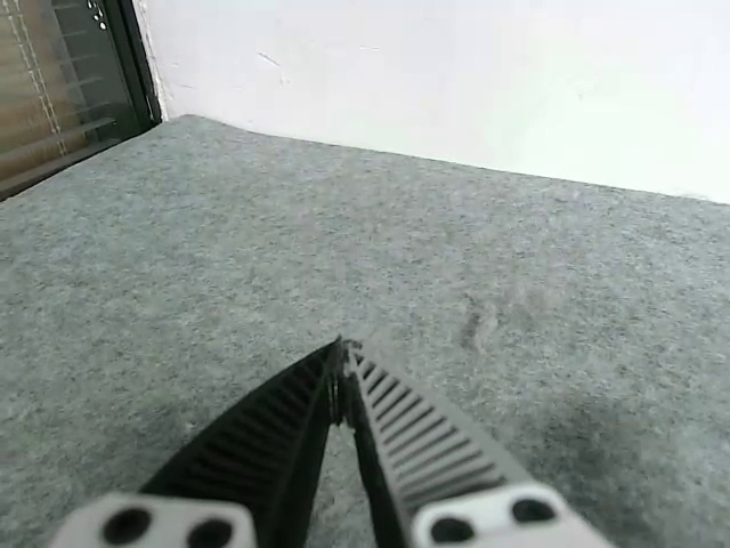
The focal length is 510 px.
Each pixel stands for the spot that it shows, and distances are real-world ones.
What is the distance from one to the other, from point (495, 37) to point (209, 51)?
0.917 feet

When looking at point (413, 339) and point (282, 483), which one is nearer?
point (282, 483)

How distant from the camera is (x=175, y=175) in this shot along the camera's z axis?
45.6 cm

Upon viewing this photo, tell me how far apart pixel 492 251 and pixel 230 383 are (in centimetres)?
19.3

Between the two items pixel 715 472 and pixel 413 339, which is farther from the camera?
pixel 413 339

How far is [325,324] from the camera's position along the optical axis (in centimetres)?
29.7

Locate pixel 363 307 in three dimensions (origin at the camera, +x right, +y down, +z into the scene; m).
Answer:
(-0.001, 0.020, 0.308)

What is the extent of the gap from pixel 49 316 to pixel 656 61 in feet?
1.43

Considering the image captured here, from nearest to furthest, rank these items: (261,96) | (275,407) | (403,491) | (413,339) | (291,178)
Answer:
(403,491) < (275,407) < (413,339) < (291,178) < (261,96)

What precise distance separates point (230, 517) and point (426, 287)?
258 mm

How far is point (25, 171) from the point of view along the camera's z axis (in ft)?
1.57

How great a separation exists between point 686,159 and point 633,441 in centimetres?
26.1

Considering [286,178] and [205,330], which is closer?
[205,330]

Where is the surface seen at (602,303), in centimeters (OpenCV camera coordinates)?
(14.2, 1.7, 30.7)

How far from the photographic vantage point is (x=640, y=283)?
321 mm

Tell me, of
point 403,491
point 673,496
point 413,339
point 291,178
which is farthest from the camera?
point 291,178

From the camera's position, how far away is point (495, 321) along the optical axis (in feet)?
0.97

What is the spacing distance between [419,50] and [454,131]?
7.3 cm

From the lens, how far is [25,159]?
48.0cm

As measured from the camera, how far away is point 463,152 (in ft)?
1.51

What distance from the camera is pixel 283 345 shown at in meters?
0.28

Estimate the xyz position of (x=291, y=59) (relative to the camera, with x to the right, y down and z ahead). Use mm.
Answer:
(-68, -197, 476)

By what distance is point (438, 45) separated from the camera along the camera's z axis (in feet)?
1.37
